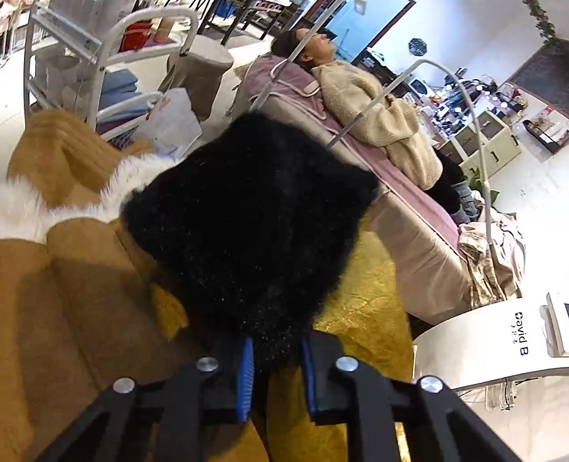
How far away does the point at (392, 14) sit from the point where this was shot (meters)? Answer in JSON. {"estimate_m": 3.318}
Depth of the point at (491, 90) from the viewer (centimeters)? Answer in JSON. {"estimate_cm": 229.8}
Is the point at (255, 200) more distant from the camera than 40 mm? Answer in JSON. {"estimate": true}
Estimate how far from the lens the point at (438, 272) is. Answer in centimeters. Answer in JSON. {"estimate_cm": 108.9}
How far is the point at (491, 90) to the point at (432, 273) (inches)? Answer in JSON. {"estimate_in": 112.7}
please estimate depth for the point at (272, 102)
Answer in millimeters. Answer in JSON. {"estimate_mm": 846}
